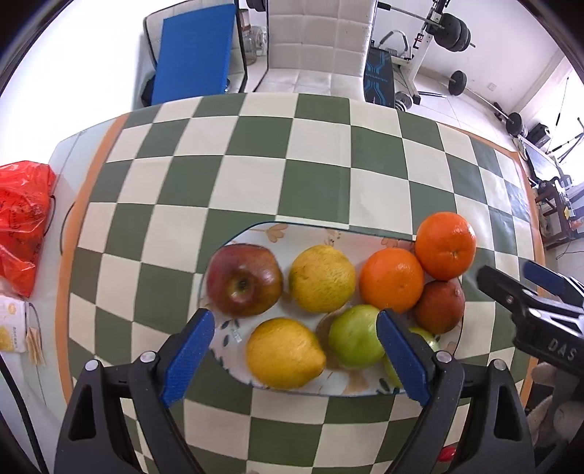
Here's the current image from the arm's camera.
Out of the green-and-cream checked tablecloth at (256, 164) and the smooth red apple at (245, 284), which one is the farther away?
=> The green-and-cream checked tablecloth.
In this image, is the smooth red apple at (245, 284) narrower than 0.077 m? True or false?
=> True.
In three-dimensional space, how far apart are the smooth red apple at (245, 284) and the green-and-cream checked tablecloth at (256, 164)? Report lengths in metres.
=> 0.157 m.
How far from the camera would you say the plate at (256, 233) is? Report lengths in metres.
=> 0.207 m.
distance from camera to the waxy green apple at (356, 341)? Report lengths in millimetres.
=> 153 mm.
